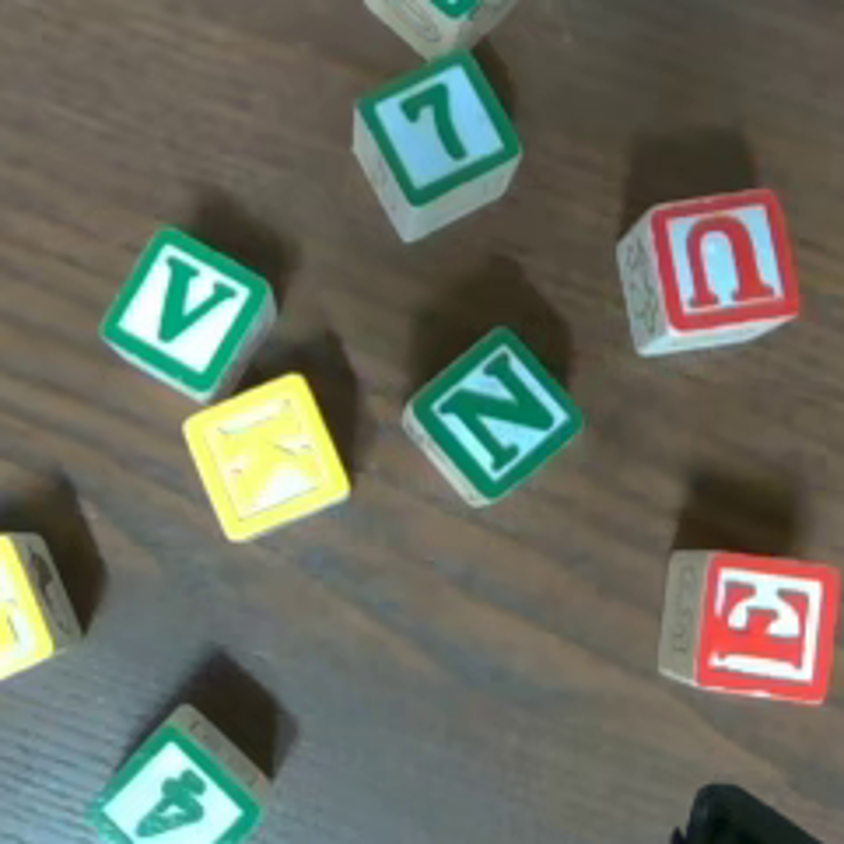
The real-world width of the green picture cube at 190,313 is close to 3.2 centimetres.
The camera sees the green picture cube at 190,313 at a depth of 26.1 centimetres.
